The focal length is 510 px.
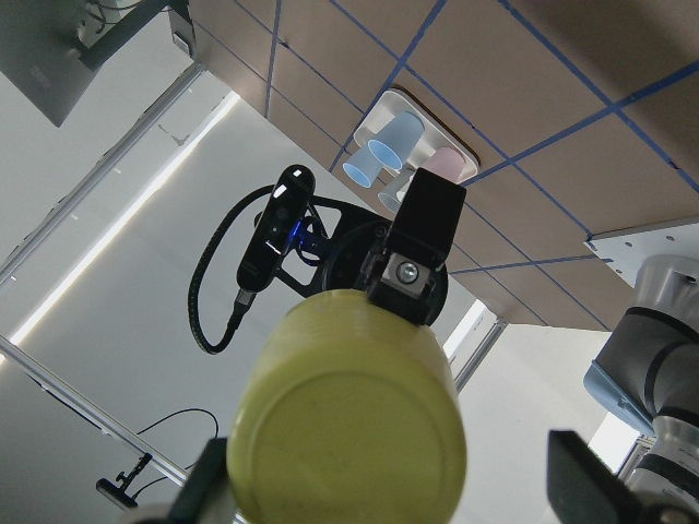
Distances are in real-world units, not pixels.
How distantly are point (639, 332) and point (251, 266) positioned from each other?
614mm

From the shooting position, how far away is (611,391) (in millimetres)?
700

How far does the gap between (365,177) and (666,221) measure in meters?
0.575

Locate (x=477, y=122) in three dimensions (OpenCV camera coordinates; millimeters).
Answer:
(200, -221, 806)

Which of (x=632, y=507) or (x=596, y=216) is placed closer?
(x=632, y=507)

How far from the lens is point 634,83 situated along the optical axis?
552 mm

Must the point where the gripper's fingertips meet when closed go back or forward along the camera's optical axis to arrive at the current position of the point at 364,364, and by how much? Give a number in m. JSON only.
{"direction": "back", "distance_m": 0.033}

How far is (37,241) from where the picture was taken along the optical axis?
1.353 m

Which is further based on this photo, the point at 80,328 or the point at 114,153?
the point at 80,328

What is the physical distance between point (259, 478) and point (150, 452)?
4.582 ft

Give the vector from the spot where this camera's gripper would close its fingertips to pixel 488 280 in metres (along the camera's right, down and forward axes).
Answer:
(0.359, -0.009, 1.216)

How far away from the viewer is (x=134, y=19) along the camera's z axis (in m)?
1.167

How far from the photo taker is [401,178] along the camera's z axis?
43.08 inches

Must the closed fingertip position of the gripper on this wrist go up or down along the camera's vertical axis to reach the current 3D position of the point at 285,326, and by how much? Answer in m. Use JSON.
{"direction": "up", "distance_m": 0.035}

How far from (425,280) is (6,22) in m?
1.089

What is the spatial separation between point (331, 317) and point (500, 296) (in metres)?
1.330

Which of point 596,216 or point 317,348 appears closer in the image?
point 317,348

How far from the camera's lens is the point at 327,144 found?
131.9cm

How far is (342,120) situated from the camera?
1.134 m

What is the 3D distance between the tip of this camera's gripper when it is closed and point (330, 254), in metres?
0.149

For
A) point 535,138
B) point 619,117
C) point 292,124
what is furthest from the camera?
point 292,124

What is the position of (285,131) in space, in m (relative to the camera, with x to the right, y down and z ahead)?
(-0.189, -0.373, 1.450)

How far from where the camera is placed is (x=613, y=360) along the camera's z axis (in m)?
0.714

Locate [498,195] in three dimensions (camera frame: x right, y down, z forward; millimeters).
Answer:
(276, -125, 955)

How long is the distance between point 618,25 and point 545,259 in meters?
0.601

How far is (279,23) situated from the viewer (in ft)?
3.134

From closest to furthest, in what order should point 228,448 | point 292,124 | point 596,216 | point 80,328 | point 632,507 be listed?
point 632,507 → point 228,448 → point 596,216 → point 292,124 → point 80,328
